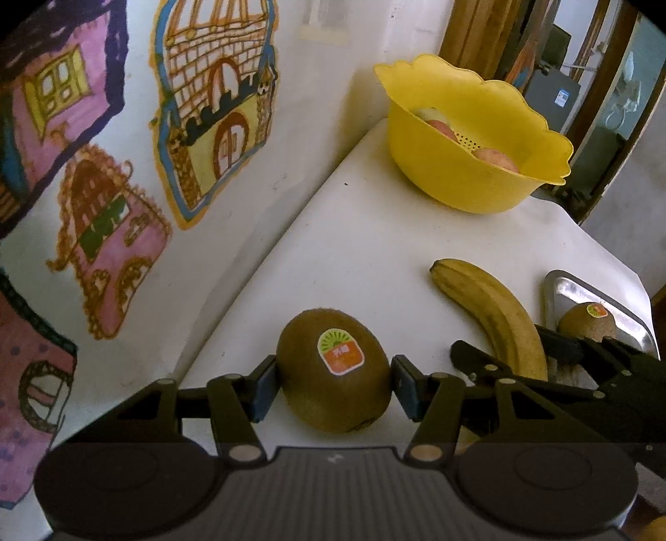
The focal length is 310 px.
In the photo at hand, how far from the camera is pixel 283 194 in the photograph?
0.685ft

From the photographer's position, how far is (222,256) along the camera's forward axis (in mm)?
155

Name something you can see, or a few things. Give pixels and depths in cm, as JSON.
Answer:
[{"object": "stickered kiwi", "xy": [333, 368], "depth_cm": 12.0}]

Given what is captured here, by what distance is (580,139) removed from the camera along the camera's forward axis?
1.409 meters

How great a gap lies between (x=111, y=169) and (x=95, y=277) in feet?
0.106

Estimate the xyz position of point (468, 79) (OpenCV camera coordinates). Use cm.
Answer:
(15.9, -25.2, 28.2)

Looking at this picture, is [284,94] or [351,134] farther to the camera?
[351,134]

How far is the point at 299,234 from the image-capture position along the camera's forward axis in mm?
230

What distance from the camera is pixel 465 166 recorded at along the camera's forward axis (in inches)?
8.37

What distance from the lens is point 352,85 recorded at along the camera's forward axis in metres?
0.249

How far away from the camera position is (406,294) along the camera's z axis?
0.216 m

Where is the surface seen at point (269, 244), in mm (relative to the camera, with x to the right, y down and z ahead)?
(-48, -32, 216)

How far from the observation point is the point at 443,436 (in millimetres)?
65

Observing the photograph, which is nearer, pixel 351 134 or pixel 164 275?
pixel 164 275

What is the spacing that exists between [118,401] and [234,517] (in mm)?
84

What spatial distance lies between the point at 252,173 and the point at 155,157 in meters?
0.074

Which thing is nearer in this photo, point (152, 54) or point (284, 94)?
point (152, 54)

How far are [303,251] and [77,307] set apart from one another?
0.543 ft
